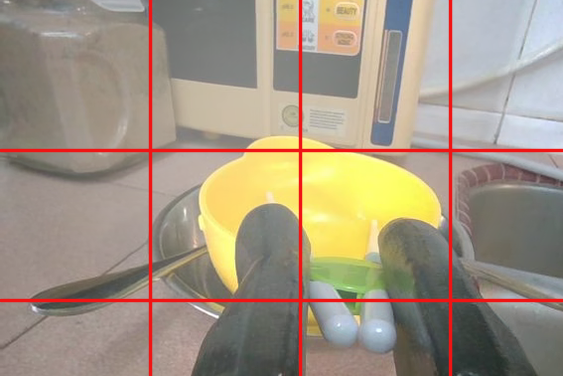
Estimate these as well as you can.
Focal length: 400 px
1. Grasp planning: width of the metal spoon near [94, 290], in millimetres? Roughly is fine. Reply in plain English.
The physical width of the metal spoon near [94, 290] comes out to 11 millimetres.
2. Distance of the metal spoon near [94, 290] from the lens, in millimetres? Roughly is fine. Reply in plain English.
The z-distance from the camera to the metal spoon near [94, 290] is 148 millimetres.
